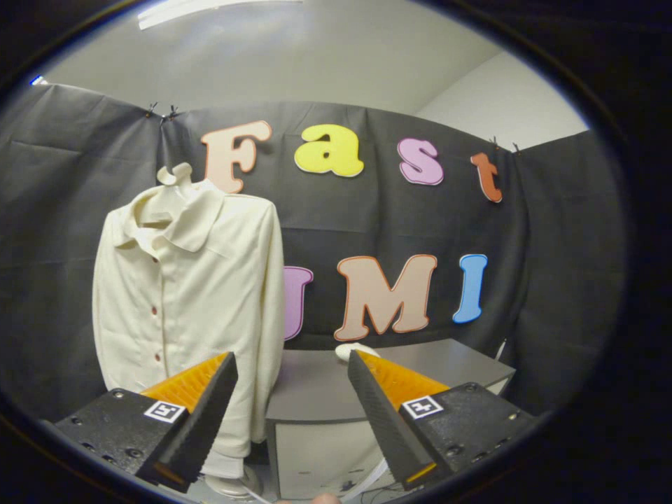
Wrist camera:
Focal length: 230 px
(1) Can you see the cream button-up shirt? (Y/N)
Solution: Y
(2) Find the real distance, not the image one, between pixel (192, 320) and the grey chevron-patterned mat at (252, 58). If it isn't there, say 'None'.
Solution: None
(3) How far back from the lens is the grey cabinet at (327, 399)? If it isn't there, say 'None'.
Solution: 0.333 m
